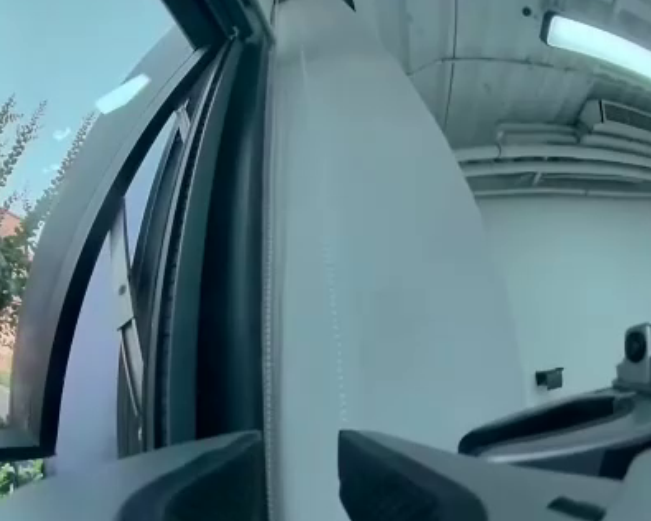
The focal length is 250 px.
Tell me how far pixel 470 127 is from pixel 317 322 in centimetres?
225.4

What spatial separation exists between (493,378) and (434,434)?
0.07 metres

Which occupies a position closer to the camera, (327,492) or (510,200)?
(327,492)

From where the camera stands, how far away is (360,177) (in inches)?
11.13

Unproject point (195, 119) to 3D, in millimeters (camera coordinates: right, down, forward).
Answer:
(-157, -184, 278)

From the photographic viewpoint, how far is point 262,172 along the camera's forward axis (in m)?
0.32

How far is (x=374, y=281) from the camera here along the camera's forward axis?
227mm

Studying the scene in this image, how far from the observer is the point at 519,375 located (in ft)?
0.54

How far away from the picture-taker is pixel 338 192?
0.918ft

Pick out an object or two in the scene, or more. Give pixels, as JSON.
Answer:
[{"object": "thin bead chain", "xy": [330, 256]}]

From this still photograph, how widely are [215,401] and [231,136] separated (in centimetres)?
31.9

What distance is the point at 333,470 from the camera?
0.526 ft

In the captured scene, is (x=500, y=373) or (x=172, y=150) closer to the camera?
(x=500, y=373)

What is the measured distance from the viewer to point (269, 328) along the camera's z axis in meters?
0.23

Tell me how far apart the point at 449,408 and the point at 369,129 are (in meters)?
0.32

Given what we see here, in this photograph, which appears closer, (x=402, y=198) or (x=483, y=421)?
(x=483, y=421)

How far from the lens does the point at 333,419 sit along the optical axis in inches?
7.09

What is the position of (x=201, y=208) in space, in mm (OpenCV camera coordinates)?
(-118, -54, 227)
